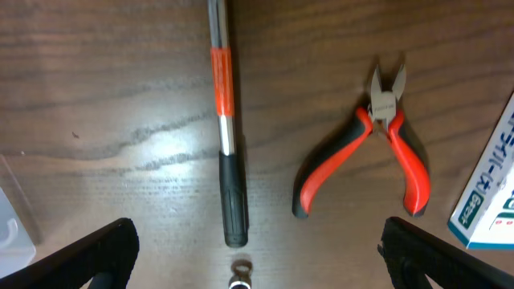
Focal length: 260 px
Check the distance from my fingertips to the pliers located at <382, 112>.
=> 9.7 centimetres
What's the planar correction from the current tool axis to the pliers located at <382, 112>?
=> right by 6.9 centimetres, up by 2.8 centimetres
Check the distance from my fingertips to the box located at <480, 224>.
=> 16.1 centimetres
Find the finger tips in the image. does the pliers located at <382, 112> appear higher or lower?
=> higher
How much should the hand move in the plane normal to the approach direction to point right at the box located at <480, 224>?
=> right by 14.4 centimetres, down by 4.4 centimetres
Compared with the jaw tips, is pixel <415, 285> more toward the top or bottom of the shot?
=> bottom
